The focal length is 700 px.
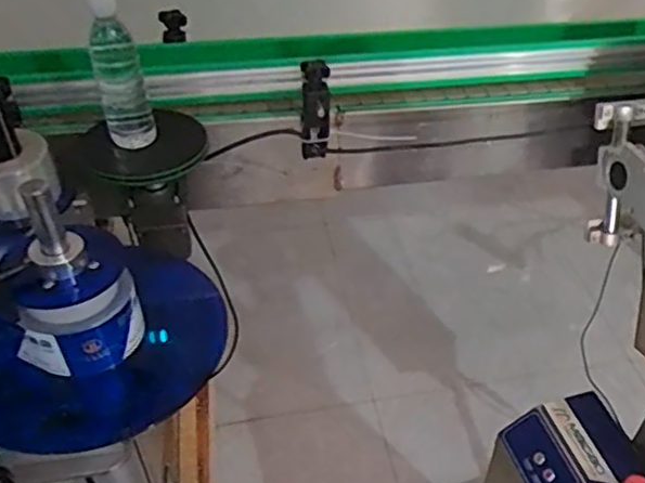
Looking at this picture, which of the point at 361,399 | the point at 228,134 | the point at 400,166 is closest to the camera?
the point at 228,134

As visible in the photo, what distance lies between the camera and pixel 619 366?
79.82 inches

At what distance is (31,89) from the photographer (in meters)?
1.103

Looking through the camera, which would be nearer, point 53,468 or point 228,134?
point 53,468

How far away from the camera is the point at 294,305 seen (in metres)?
2.147

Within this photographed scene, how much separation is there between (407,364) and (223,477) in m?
0.622

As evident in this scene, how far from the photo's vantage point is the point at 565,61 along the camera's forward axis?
1.262 metres

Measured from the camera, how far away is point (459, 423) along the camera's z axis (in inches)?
71.99

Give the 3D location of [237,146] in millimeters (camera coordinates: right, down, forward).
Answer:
(-135, -152, 1177)

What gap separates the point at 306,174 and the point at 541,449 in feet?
2.052

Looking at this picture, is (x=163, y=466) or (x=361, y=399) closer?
(x=163, y=466)

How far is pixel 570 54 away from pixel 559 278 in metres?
1.351

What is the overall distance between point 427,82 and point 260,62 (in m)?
0.289

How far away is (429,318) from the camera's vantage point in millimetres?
2078

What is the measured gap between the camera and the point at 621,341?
80.80 inches

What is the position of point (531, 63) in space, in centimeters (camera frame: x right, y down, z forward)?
(37.8, -31.8, 125.9)

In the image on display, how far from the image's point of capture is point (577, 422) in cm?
102.8

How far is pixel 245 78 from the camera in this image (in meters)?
1.153

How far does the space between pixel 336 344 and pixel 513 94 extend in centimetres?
103.6

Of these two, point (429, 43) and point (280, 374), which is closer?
point (429, 43)

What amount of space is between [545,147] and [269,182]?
0.527m

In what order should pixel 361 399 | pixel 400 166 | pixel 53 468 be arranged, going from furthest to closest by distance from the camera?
pixel 361 399 > pixel 400 166 > pixel 53 468

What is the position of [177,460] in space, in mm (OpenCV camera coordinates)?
(-316, 483, 1516)
